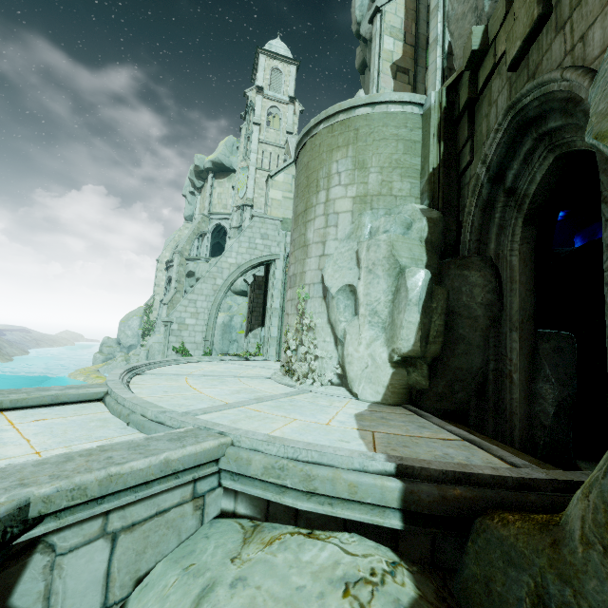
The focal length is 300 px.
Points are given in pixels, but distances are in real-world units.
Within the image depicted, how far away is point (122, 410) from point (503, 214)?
25.9ft

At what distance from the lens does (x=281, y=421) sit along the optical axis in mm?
4801

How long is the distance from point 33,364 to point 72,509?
59.4 m

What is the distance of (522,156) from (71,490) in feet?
25.4

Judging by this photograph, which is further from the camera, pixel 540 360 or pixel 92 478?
pixel 540 360

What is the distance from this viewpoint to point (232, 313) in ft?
106

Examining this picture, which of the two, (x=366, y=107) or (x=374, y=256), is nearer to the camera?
(x=374, y=256)

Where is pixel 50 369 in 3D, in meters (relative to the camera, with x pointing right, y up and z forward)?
(-40.05, -10.30, 48.09)

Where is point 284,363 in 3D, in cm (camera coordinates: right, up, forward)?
(-59, -180, 922)

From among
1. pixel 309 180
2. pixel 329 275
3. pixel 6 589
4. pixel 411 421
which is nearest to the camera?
pixel 6 589

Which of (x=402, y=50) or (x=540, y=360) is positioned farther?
(x=402, y=50)

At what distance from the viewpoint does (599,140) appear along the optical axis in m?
2.21

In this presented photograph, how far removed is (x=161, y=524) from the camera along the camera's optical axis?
2.92m

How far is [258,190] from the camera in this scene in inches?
1447

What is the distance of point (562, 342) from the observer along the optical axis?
19.1 ft

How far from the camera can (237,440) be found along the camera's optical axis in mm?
3439

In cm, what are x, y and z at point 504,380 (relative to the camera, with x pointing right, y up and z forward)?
(399, -152, 604)

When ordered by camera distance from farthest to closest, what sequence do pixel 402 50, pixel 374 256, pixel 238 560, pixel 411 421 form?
1. pixel 402 50
2. pixel 374 256
3. pixel 411 421
4. pixel 238 560

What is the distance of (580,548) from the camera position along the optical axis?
6.67 ft

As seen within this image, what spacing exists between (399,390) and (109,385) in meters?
5.79

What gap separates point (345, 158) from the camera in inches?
327

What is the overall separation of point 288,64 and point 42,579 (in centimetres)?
5066

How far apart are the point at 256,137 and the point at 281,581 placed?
41.3 metres
